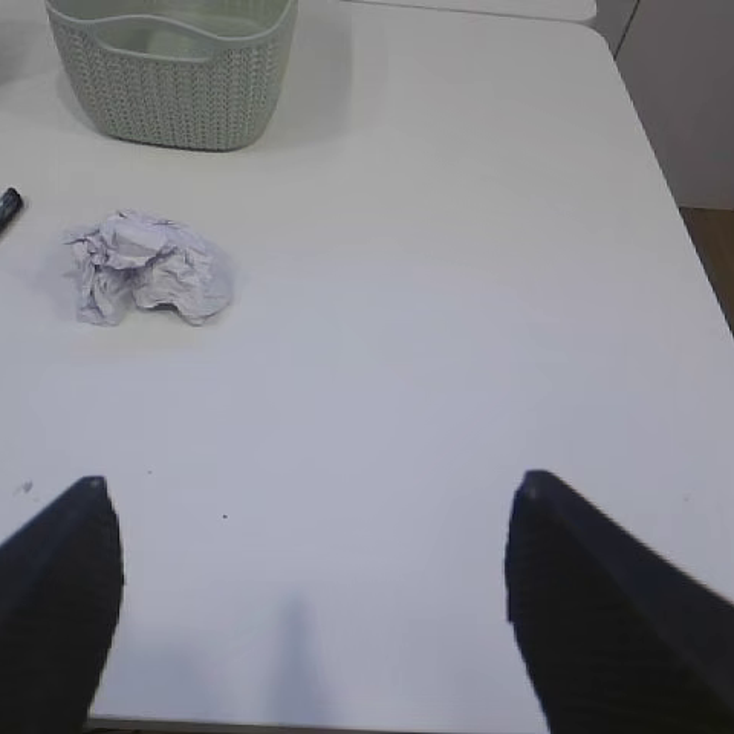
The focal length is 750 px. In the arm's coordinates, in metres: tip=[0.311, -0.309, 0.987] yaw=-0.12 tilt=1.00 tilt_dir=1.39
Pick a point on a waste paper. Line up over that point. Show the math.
Waste paper: pixel (146, 268)
Spot straight below the gripper: (251, 696)
Error right in the image ~ -0.064 m
Error up in the image ~ 0.213 m
Image right, in the arm's axes = (cos(yaw), sin(yaw)) = (cos(-0.12), sin(-0.12)) = (0.993, -0.120)
Image up, in the arm's axes = (-sin(yaw), cos(yaw)) = (0.120, 0.993)
Move = error right * image right + error up * image up = -0.064 * (0.993, -0.120) + 0.213 * (0.120, 0.993) = (-0.038, 0.219) m
Target = tip + move = (0.311, -0.309) + (-0.038, 0.219) = (0.273, -0.090) m
Length of the move = sqrt((-0.038)**2 + 0.219**2) = 0.222 m
Lined up before moving (within 0.02 m)? 0.222 >= 0.02, so no
